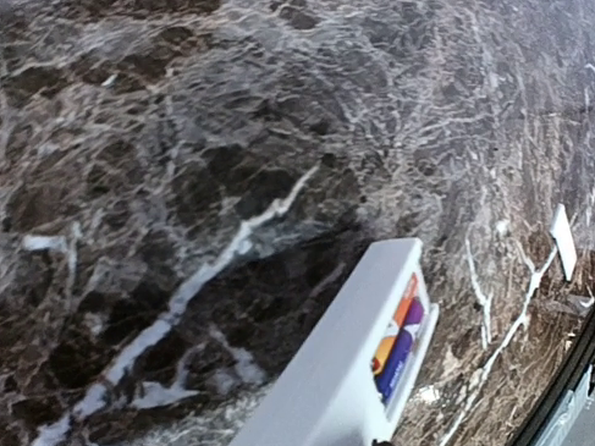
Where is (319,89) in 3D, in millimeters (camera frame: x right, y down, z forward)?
(8, -45, 138)

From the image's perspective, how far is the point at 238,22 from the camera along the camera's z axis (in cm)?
12.0

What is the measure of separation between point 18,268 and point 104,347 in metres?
0.032

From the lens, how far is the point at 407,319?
13.1 centimetres

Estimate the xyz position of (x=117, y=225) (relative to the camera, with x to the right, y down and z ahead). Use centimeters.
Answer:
(-4.7, 0.0, 10.2)

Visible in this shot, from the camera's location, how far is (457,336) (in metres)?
0.195

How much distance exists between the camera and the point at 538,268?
0.824 ft

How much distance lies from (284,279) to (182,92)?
0.214 feet

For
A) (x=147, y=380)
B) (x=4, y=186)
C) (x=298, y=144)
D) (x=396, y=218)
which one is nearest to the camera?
(x=4, y=186)

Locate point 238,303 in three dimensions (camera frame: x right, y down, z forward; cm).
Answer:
(-1.8, 2.4, 12.4)

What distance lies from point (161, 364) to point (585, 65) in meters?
0.434

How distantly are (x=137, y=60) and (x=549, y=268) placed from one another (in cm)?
28.6

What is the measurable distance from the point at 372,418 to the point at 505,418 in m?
0.207

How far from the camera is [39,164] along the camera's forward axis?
90 mm

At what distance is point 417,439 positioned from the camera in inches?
7.25

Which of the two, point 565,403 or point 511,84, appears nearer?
point 511,84

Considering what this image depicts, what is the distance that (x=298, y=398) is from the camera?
90 mm

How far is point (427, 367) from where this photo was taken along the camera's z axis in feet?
0.597

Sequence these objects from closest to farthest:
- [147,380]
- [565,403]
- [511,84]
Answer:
[147,380] → [511,84] → [565,403]

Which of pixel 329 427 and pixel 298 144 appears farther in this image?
pixel 298 144

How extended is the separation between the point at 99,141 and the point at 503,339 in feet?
0.777

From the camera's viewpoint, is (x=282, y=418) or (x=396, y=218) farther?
(x=396, y=218)

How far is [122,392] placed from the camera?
10.4 centimetres
